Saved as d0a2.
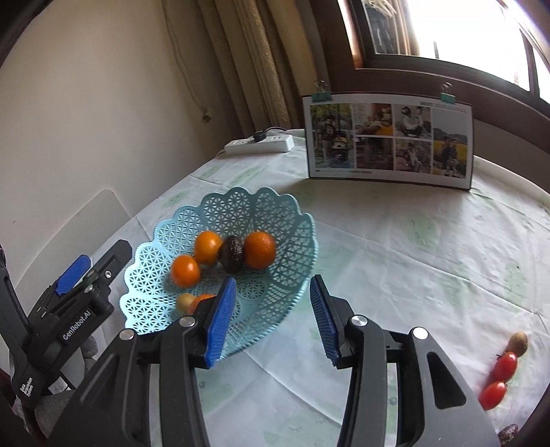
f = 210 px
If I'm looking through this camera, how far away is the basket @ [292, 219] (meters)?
0.223 meters
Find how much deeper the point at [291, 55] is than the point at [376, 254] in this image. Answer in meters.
0.337 meters
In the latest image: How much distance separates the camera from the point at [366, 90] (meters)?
0.580 meters
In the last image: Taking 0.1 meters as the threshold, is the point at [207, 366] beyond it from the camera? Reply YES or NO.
NO
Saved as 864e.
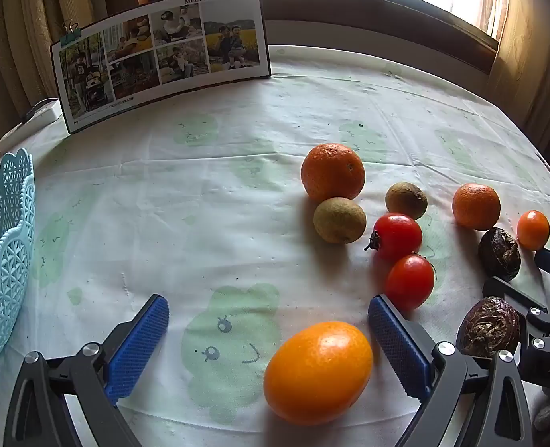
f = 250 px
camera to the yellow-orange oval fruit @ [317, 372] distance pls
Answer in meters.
0.066 meters
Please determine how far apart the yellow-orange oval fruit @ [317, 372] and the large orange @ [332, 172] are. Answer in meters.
0.102 meters
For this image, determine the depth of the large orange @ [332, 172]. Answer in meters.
0.132 meters
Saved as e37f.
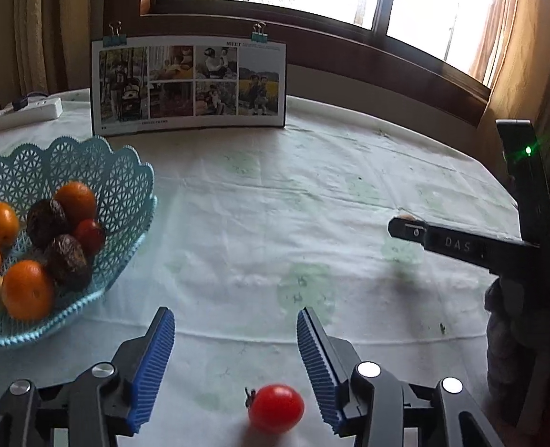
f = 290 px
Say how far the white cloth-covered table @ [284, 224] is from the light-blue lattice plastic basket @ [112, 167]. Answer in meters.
0.162 meters
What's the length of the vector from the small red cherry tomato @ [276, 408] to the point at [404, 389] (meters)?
0.069 meters
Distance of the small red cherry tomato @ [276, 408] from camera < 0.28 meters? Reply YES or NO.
YES
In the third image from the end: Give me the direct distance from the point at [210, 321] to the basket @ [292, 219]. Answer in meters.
0.159 meters
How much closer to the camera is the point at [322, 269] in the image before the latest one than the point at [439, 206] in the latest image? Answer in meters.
0.256 meters
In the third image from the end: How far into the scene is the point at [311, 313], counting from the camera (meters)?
0.181 meters
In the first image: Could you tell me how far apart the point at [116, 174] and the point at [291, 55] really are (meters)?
0.740 meters
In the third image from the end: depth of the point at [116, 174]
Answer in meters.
0.585 meters
